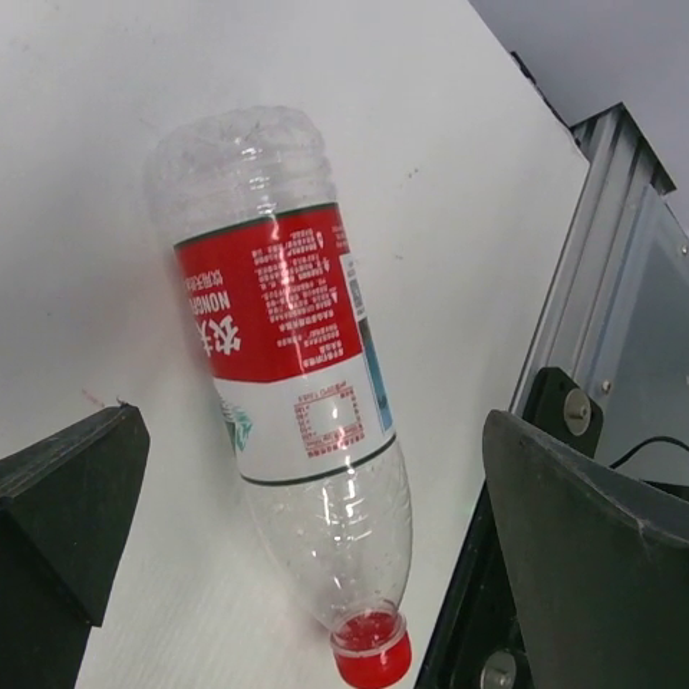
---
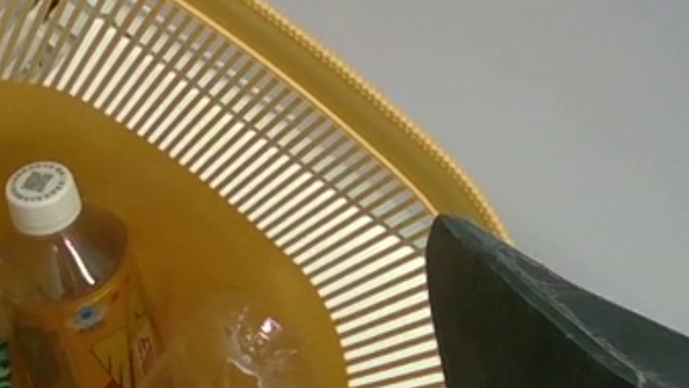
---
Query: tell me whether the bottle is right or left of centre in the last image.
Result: left
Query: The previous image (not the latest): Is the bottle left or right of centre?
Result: left
